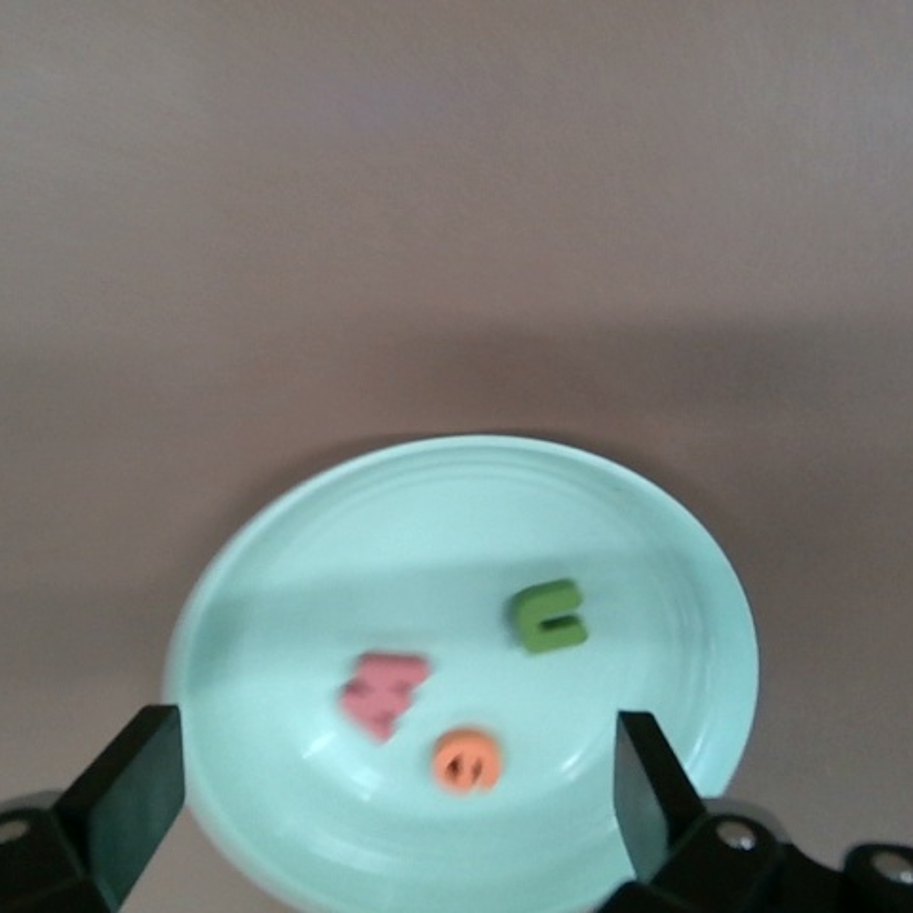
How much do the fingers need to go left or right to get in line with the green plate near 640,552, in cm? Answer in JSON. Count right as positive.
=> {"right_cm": 7.7}
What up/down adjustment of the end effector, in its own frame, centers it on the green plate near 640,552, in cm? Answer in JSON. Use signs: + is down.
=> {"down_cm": -1.6}
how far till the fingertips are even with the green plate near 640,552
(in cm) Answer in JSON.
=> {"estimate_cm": 9.5}
